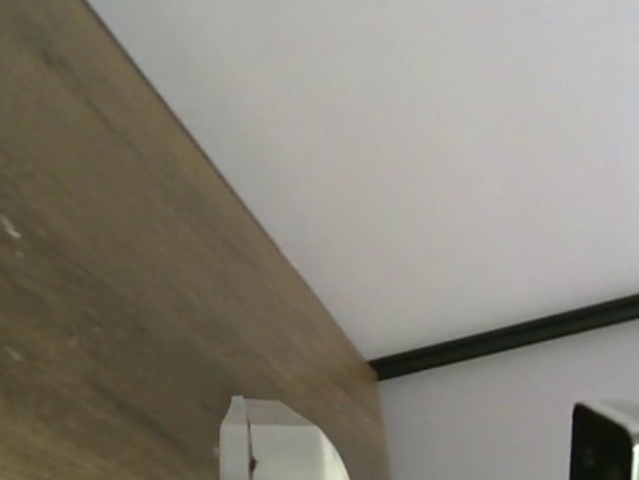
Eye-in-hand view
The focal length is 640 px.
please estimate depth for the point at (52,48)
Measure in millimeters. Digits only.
435

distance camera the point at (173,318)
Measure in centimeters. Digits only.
47.3

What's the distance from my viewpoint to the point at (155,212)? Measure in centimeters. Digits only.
50.0

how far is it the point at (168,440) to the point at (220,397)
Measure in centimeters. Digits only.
9.2

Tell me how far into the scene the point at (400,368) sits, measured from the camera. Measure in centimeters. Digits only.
104.6

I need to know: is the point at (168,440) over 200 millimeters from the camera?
Yes.

